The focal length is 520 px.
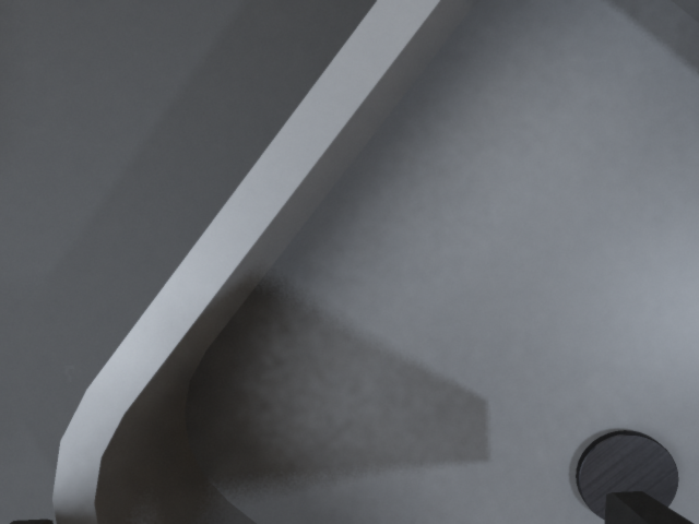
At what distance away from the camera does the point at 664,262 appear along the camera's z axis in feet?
0.319

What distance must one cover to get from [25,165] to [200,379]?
0.058m

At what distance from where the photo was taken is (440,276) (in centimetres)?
10.1

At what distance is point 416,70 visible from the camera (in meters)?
0.089

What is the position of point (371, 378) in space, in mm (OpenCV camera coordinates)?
(4, 23, 104)

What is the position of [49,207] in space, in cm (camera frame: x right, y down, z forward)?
(-6.3, -1.1, 10.9)

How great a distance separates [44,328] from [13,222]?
23mm

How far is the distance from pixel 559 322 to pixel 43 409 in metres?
0.110

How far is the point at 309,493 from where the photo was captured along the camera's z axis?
0.107 meters

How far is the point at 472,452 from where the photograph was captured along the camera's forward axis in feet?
0.341

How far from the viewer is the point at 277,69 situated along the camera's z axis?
0.102 meters

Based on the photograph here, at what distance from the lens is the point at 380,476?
10.6 centimetres

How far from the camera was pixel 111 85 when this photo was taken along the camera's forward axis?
0.105 meters

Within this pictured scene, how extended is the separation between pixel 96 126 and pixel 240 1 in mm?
38
